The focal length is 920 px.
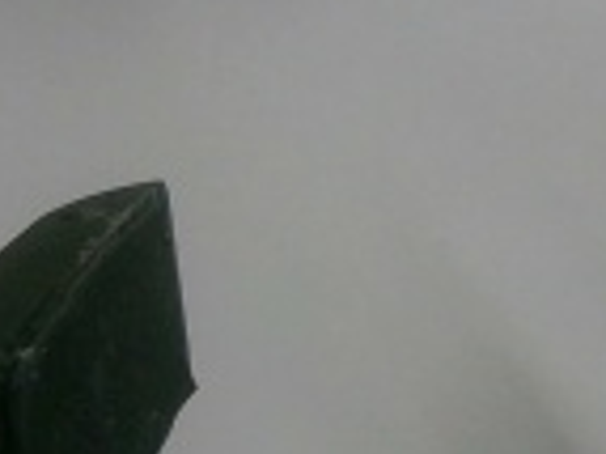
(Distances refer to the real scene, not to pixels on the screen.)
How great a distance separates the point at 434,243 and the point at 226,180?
50 millimetres

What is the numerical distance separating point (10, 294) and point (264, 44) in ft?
0.535

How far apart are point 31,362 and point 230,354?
4.33 inches

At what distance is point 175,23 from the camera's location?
0.247 metres

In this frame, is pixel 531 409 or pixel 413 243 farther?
pixel 413 243

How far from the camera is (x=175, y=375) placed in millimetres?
103

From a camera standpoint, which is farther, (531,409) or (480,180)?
(480,180)

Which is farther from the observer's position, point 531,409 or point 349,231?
point 349,231

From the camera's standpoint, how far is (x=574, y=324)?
0.172 metres

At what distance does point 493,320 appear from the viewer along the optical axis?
0.176 m

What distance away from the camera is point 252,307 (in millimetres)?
189

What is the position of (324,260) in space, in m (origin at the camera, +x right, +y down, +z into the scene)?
(0.005, 0.007, 0.193)

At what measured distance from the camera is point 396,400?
0.170m

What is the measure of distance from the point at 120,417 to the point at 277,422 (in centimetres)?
8.5

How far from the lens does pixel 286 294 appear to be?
189 millimetres

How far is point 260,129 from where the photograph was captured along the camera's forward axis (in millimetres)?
219

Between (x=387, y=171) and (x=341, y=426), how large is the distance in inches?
2.40

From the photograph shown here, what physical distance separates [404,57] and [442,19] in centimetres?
1.6

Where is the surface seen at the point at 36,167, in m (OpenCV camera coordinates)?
(-0.059, -0.013, 0.225)

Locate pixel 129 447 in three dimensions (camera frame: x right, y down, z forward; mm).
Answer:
(-16, 21, 91)

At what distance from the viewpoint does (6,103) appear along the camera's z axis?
0.239m
